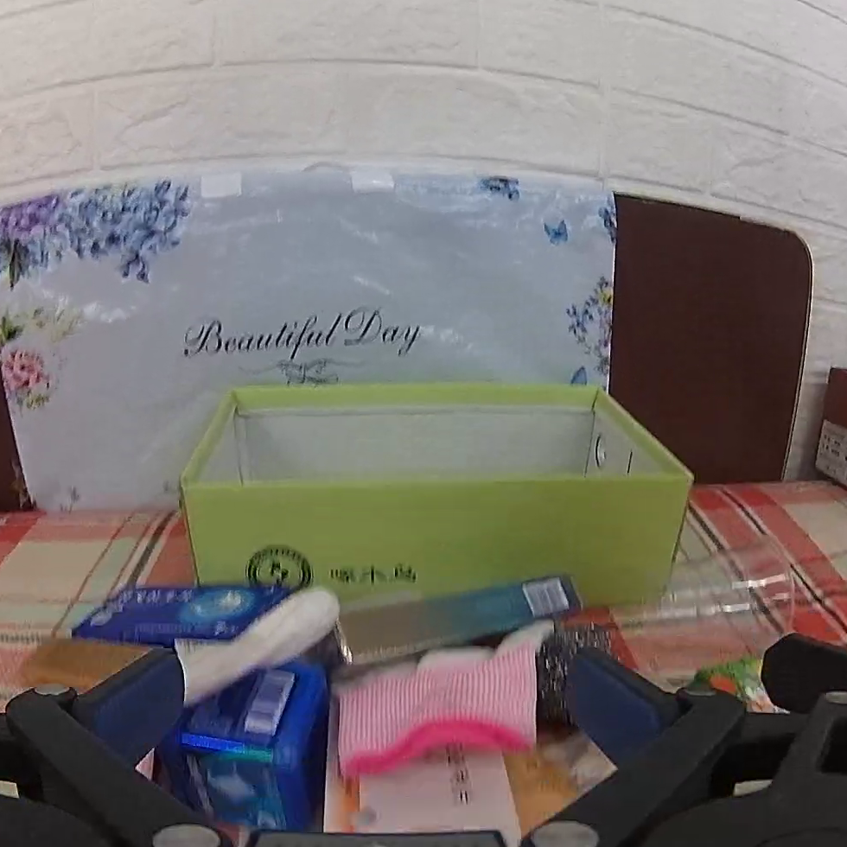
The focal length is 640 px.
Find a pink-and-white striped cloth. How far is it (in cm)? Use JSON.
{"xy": [440, 709], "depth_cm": 20.6}
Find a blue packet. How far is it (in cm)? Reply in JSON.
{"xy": [181, 614], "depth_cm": 30.7}
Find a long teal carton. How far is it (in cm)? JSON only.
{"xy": [461, 609], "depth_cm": 29.2}
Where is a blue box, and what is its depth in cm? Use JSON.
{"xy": [254, 743], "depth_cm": 21.2}
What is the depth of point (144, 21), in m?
0.36
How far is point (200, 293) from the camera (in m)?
0.43
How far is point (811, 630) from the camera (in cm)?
33.2
